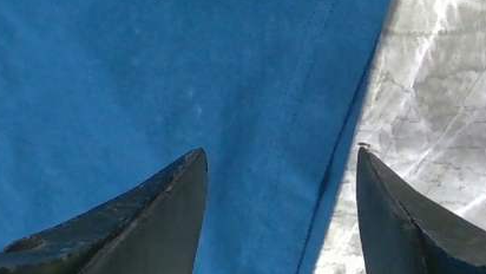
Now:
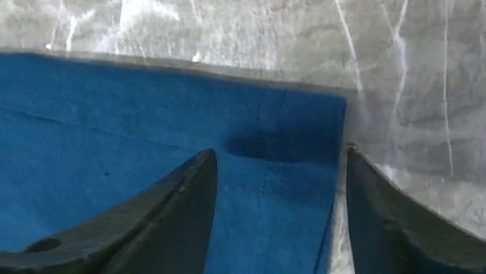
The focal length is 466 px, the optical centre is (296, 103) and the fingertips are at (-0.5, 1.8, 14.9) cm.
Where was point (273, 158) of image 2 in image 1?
out of view
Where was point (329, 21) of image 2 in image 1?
out of view
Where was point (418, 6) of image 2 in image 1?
out of view
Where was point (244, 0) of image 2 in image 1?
out of view
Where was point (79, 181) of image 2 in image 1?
[127, 2]
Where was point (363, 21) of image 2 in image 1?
out of view
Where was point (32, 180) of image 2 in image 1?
out of view
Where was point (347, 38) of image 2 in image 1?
out of view
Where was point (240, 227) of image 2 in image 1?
[278, 65]
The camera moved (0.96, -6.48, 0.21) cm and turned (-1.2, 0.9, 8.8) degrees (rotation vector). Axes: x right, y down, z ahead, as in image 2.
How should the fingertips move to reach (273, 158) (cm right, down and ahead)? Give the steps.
Same point in image 1: out of view, so can't triangulate
Estimated depth: about 16.5 cm
Right of the camera = (x - centre x) * depth / focal length = (273 - 296) * 16.5 / 466 = -0.8 cm
Down from the camera = (y - centre y) * depth / focal length = (158 - 103) * 16.5 / 466 = 1.9 cm
Offset = (right, down, depth) - fingertips = (-0.8, 1.9, 16.5) - (-0.5, 1.8, 14.9) = (-0.3, 0.1, 1.6) cm
Between the fingers? maybe
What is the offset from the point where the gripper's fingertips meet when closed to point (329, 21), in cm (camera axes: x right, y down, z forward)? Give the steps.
Same point in image 1: out of view, so can't triangulate
Estimated depth: about 14.2 cm
Right of the camera = (x - centre x) * depth / focal length = (329 - 296) * 14.2 / 466 = 1.0 cm
Down from the camera = (y - centre y) * depth / focal length = (21 - 103) * 14.2 / 466 = -2.5 cm
Offset = (right, down, depth) - fingertips = (1.0, -2.5, 14.2) - (-0.5, 1.8, 14.9) = (1.5, -4.3, -0.7) cm
Between the fingers? no
